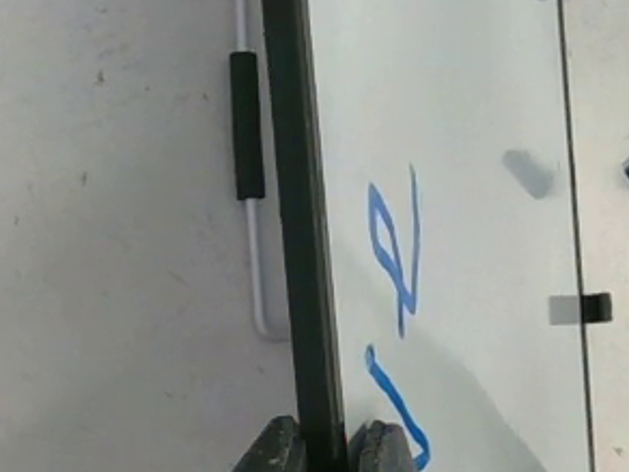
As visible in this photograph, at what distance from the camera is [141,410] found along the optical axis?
0.315 m

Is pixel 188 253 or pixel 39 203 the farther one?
pixel 188 253

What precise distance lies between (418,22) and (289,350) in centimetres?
18.7

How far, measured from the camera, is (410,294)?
17.1cm

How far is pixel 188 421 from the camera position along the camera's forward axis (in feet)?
1.062

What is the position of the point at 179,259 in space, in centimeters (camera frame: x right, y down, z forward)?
(-4.6, 0.9, 32.8)

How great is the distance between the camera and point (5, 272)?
0.973 ft

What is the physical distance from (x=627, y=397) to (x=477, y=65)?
288 mm

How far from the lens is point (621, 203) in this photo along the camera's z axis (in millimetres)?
457

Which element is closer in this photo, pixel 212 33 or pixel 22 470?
pixel 22 470

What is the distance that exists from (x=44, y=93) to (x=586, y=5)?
27.0 centimetres

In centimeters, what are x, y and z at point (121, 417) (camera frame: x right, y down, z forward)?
(-6.4, 6.1, 31.1)

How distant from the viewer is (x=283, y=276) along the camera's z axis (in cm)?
35.1

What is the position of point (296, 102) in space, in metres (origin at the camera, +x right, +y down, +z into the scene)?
(-0.002, -0.018, 0.132)

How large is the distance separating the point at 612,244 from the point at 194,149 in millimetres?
224

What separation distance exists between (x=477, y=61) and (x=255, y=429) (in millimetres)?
174

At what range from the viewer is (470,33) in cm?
21.3

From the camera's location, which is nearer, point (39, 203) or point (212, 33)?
point (39, 203)

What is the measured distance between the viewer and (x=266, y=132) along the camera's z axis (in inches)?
13.74

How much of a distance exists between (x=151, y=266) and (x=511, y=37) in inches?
5.76

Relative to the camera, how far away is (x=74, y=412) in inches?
11.92
